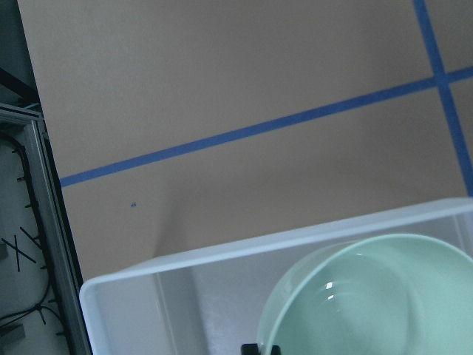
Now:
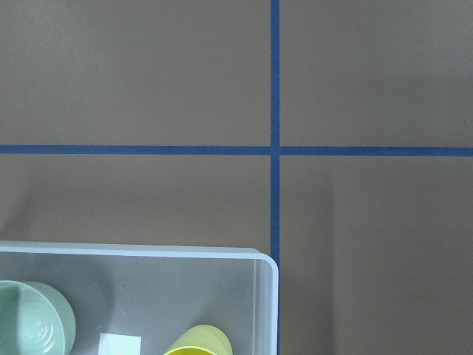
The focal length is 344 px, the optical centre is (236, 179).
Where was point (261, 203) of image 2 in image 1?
[441, 144]
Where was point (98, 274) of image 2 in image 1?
[273, 270]
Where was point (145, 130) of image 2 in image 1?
[280, 100]
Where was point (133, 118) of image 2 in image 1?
[263, 91]
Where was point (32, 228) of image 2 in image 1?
[188, 237]
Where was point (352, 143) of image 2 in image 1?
out of view
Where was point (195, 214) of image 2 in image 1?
[364, 177]
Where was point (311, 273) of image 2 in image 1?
out of view
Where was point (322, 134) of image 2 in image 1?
out of view
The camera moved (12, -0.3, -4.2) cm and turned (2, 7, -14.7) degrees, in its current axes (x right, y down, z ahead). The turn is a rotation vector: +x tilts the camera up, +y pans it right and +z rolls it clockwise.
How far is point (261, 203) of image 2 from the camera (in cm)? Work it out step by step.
In image 1: (441, 144)
Lens distortion: small
Without the rotation = (441, 144) rotated by (-2, -7, 14.7) degrees = (388, 202)
Shift in x = 388 - 261 = 127 px
Pixels from centre = 388 - 236 = 152 px
Depth = (focal length · move right - pixels from centre · move ahead) / shift = (344 · 12 - 152 · (-4.2)) / 127 = (4128 - (-638.4)) / 127 = 4766.4 / 127 = 37.5 cm
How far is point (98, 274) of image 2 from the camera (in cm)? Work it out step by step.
In image 1: (273, 270)
Lens distortion: small
Without the rotation = (273, 270) rotated by (-2, -7, 14.7) degrees = (205, 284)
Shift in x = 205 - 98 = 107 px
Pixels from centre = 205 - 236 = -31 px
Depth = (focal length · move right - pixels from centre · move ahead) / shift = (344 · 12 - (-31) · (-4.2)) / 107 = (4128 - 130.2) / 107 = 3997.8 / 107 = 37.4 cm
